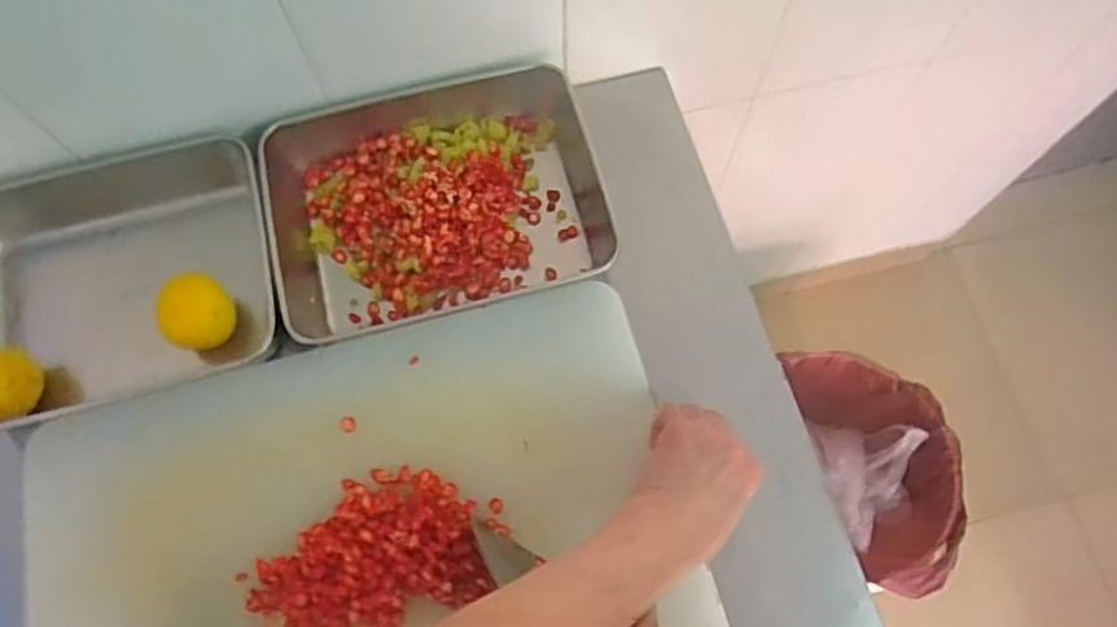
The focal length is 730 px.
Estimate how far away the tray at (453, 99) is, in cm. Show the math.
Opposite edges: (268, 241), (596, 159)
Actual span: about 27.7 cm
Apparent span = sqrt((596 - 268)^2 + (241 - 159)^2) = 338 px
Depth = focal length * actual span / apparent span = 730 * 27.7 / 338 = 59.8 cm
